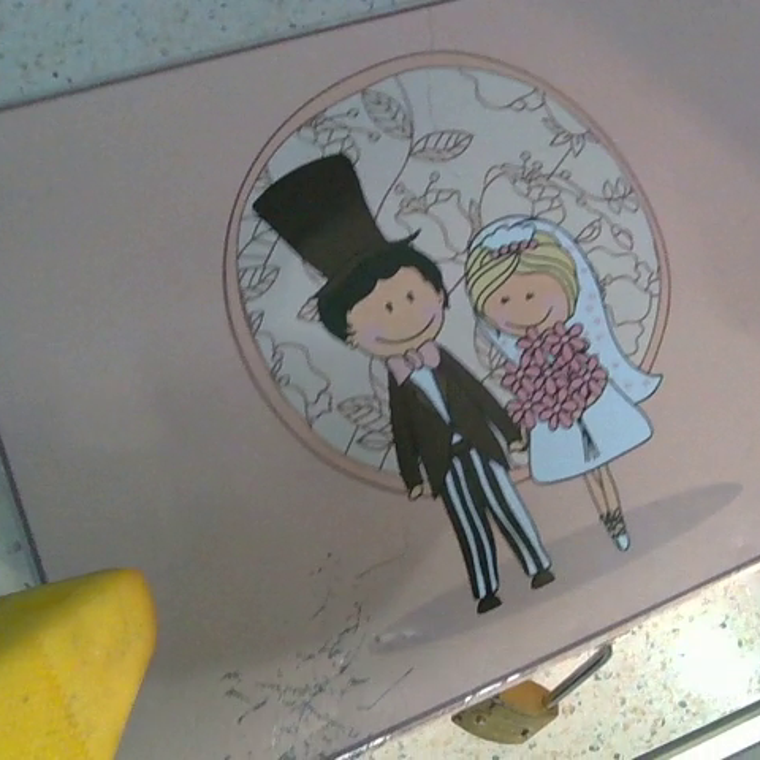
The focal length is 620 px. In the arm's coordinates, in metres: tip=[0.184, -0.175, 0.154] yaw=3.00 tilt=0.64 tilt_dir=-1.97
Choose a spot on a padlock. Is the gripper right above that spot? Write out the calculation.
Padlock: at (531, 706)
Where the gripper would land: (412, 553)
Gap right in the image ≈ 0.049 m
Gap up in the image ≈ -0.061 m
Image right, in the arm's axes = (cos(yaw), sin(yaw)) = (cos(3.00), sin(3.00)) = (-0.990, 0.141)
Image up, in the arm's axes = (-sin(yaw), cos(yaw)) = (-0.141, -0.990)
Move = gap right × image right + gap up × image up = 0.049 × (-0.990, 0.141) + (-0.061) × (-0.141, -0.990) = (-0.040, 0.067) m
Goal = tip + move = (0.184, -0.175) + (-0.040, 0.067) = (0.144, -0.108) m
Distance to move = √((-0.040)² + 0.067²) = 0.078 m
Lined up (within 0.02 m)? 0.078 ≥ 0.02, so no
